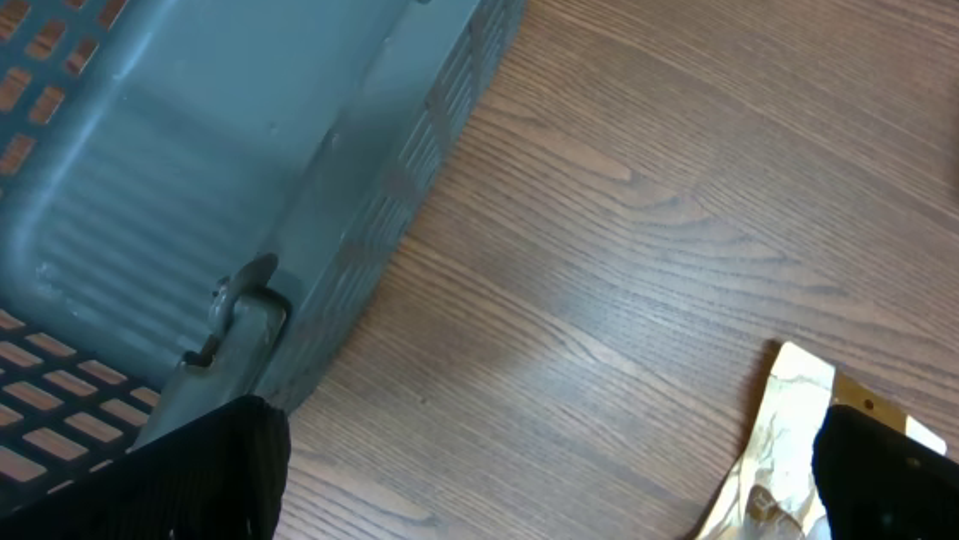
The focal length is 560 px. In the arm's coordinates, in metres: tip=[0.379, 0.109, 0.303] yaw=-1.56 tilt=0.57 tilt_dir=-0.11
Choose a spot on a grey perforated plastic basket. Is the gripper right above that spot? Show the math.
Grey perforated plastic basket: pixel (245, 62)
Where the gripper would land: (510, 325)
Offset right in the image ≈ -0.191 m
Offset up in the image ≈ 0.182 m
Image right, in the arm's axes = (cos(yaw), sin(yaw)) = (cos(-1.56), sin(-1.56)) = (0.011, -1.000)
Image up, in the arm's axes = (-sin(yaw), cos(yaw)) = (1.000, 0.011)
Move = offset right · image right + offset up · image up = -0.191 · (0.011, -1.000) + 0.182 · (1.000, 0.011) = (0.180, 0.193) m
New position = tip + move = (0.379, 0.109) + (0.180, 0.193) = (0.559, 0.302) m
Distance to move = √(0.180² + 0.193²) = 0.264 m
Lined up (within 0.02 m)? 0.264 ≥ 0.02, so no
